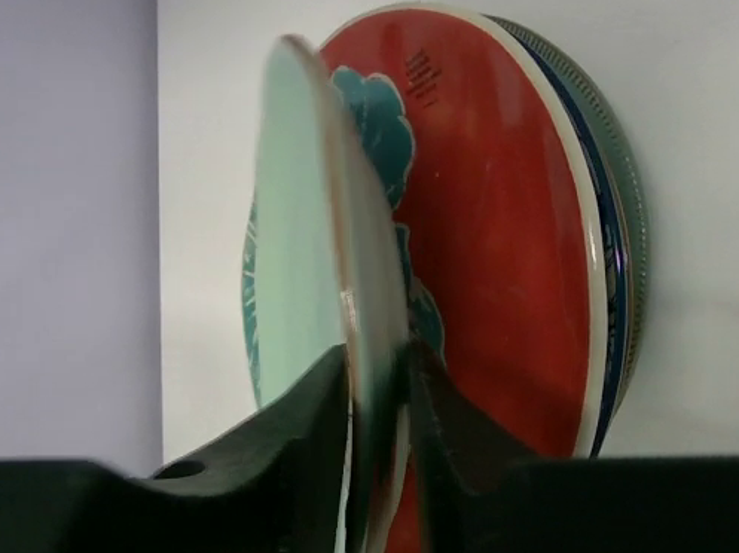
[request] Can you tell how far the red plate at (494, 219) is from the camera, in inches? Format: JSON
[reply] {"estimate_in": 6.7}
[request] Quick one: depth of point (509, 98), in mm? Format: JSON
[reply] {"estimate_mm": 161}
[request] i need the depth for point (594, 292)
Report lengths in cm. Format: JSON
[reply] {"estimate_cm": 14.4}
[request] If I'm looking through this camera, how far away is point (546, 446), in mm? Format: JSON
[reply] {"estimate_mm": 158}
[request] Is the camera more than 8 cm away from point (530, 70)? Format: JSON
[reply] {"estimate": true}
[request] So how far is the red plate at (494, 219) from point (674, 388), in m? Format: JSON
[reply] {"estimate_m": 0.091}
